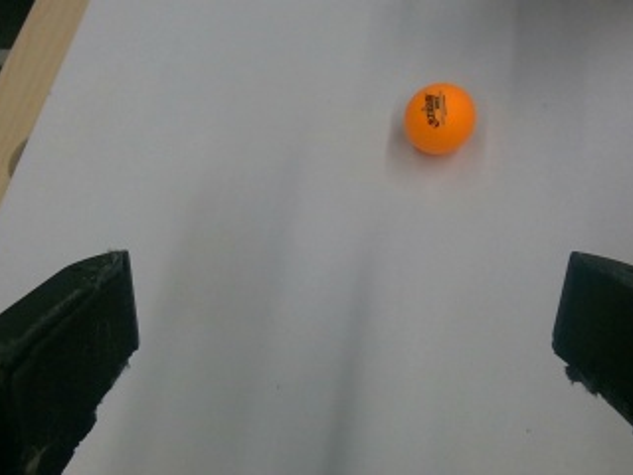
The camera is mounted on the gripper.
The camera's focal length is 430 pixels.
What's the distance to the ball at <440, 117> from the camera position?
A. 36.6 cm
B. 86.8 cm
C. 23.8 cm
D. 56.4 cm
C
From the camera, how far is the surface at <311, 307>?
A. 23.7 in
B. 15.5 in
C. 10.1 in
C
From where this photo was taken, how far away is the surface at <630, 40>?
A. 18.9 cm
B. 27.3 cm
B
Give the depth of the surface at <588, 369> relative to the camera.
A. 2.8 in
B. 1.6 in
A
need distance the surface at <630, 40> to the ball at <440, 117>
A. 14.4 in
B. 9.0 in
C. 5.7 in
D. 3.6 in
C
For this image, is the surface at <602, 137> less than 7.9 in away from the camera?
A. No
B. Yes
A
